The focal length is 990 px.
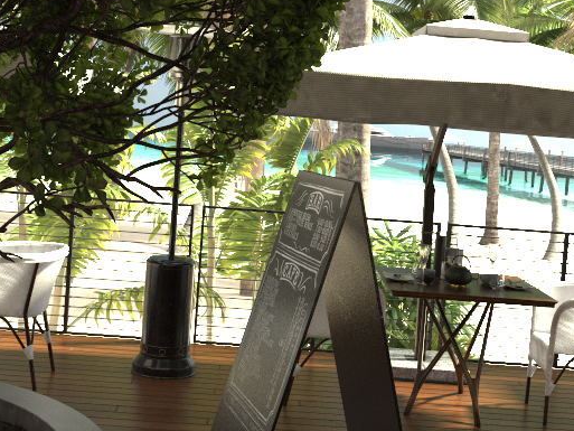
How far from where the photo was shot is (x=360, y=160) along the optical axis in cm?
1301

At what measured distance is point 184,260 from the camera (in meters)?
6.15

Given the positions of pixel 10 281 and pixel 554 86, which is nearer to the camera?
pixel 554 86

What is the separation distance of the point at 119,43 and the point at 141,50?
4 centimetres

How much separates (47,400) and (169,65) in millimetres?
1257

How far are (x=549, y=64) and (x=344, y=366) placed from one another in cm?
191

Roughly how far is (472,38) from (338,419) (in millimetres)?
2253

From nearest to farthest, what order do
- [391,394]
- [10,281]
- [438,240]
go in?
[391,394] < [10,281] < [438,240]

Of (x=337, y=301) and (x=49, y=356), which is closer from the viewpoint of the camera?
(x=337, y=301)

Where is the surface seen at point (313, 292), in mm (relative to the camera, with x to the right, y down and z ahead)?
(109, 312, 4037)

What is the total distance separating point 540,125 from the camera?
4.70 meters

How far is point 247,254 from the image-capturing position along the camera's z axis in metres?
11.8

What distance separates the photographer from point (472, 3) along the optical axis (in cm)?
3079

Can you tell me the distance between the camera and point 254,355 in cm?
449

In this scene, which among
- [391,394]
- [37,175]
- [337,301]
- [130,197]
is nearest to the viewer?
[37,175]

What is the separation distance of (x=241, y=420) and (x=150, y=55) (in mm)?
2908

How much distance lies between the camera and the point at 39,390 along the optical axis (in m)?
5.67

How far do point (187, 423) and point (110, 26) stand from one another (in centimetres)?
295

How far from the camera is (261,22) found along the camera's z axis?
4.74 feet

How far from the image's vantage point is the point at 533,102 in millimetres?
4685

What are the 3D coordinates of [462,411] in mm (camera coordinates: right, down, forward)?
(1036, 1153, 5881)

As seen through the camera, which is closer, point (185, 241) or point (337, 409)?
point (337, 409)

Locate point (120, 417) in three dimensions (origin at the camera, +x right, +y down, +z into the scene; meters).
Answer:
(-0.88, 1.06, 5.29)
